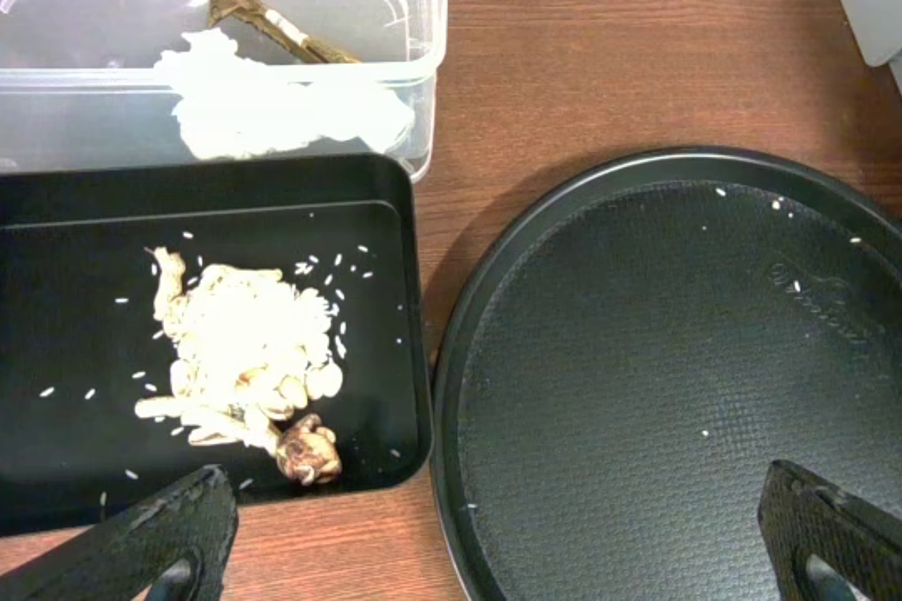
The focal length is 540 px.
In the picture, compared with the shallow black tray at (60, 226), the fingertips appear lower.
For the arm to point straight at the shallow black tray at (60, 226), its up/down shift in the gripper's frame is 0.029 metres down.
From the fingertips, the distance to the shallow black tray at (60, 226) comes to 0.357 metres.
